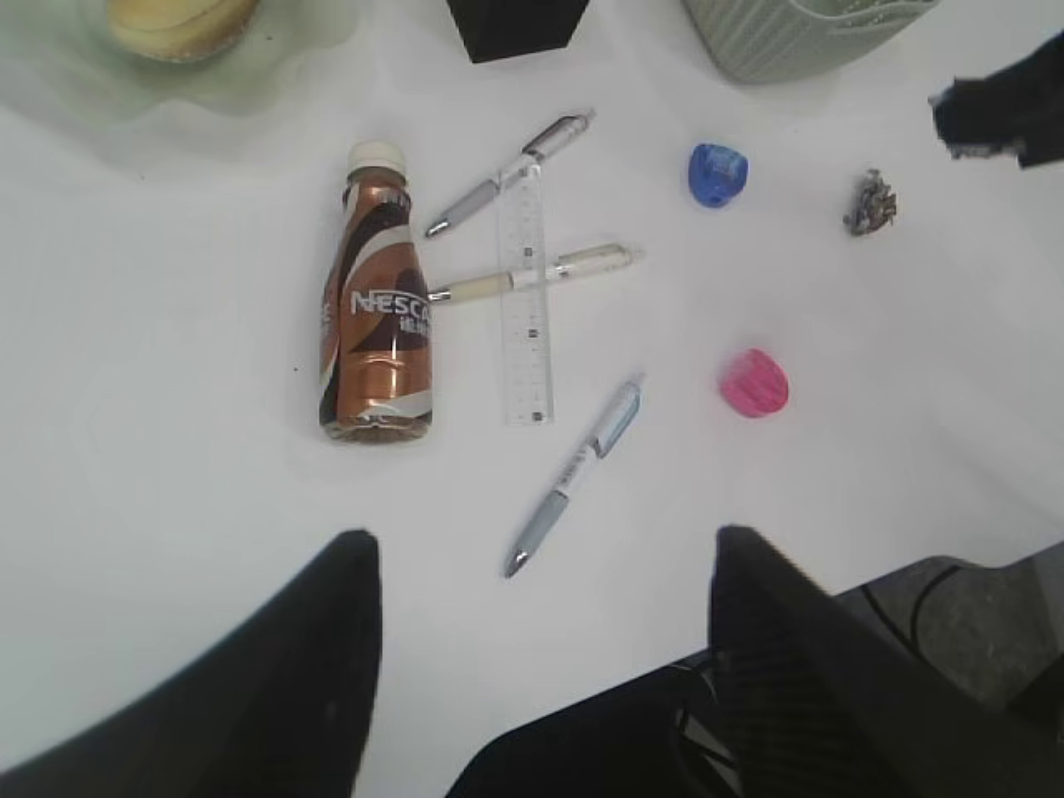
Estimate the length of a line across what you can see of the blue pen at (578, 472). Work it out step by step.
True span ≈ 14.2 cm
Edge pixels: (506, 577), (641, 382)
Span in the image = sqrt((641 - 506)^2 + (577 - 382)^2) = 237 px
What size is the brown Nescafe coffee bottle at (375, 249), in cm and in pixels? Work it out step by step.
True span ≈ 16.5 cm
Edge pixels: (375, 142), (375, 443)
Span in the image = 443 - 142 = 301 px
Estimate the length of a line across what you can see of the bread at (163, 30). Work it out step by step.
True span ≈ 7.1 cm
Edge pixels: (110, 30), (243, 30)
Span in the image = 243 - 110 = 133 px
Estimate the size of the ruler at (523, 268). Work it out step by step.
True span ≈ 16.1 cm
Edge pixels: (520, 169), (529, 424)
Span in the image = sqrt((529 - 520)^2 + (424 - 169)^2) = 255 px
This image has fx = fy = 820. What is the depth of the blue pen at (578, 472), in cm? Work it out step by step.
Depth = focal length * true span / span in the image = 820 * 14.2 / 237 = 49.1 cm
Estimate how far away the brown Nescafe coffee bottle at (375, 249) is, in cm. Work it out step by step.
Depth = focal length * true span / span in the image = 820 * 16.5 / 301 = 45.0 cm
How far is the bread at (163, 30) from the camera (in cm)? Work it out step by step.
Depth = focal length * true span / span in the image = 820 * 7.1 / 133 = 43.8 cm
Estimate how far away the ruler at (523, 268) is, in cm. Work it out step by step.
Depth = focal length * true span / span in the image = 820 * 16.1 / 255 = 51.8 cm
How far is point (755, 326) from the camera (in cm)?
53.6
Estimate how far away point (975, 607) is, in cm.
136.9
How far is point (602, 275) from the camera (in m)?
0.514
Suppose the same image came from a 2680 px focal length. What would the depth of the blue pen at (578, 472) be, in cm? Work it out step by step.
Depth = focal length * true span / span in the image = 2680 * 14.2 / 237 = 160.6 cm
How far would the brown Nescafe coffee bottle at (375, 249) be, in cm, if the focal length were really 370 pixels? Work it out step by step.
Depth = focal length * true span / span in the image = 370 * 16.5 / 301 = 20.3 cm
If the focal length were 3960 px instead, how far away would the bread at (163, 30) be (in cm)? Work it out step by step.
Depth = focal length * true span / span in the image = 3960 * 7.1 / 133 = 211.4 cm
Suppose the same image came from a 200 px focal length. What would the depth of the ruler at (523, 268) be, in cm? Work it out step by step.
Depth = focal length * true span / span in the image = 200 * 16.1 / 255 = 12.6 cm
